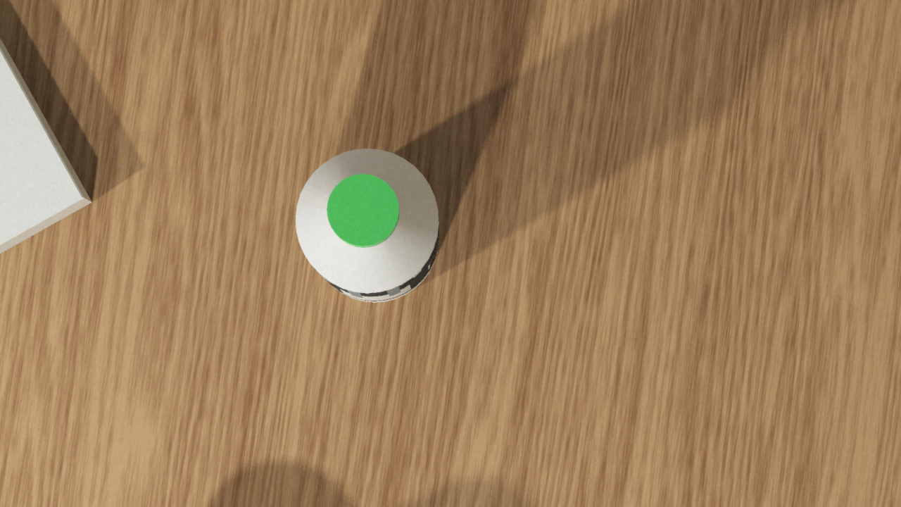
closest to cam between the bottle near x=369, y=224 and pixel x=29, y=91? The bottle near x=369, y=224.
What is the depth value of pixel x=756, y=424? 116.1 cm.
Give me the depth of pixel x=170, y=53. 117.0 cm.
